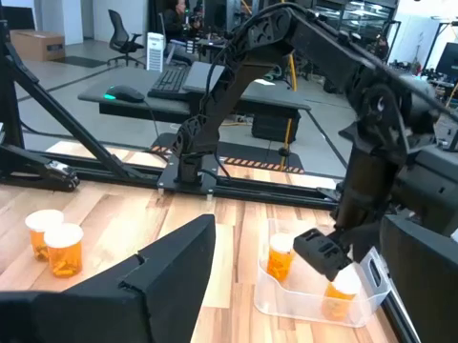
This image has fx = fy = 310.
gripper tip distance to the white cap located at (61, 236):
44 centimeters
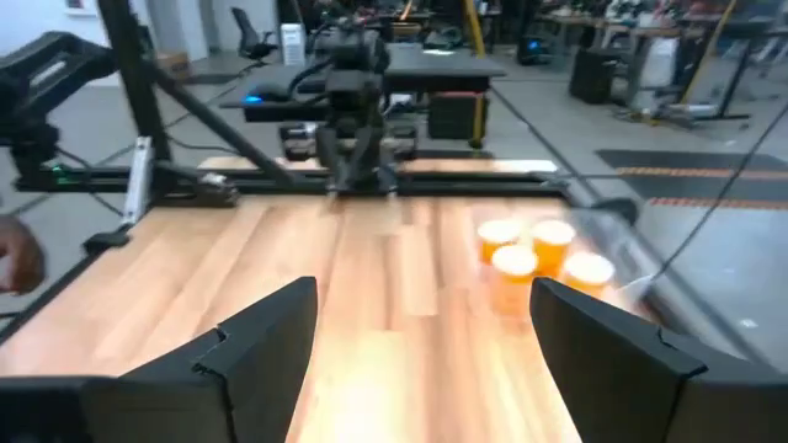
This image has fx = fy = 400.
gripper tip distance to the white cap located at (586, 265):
39 centimeters
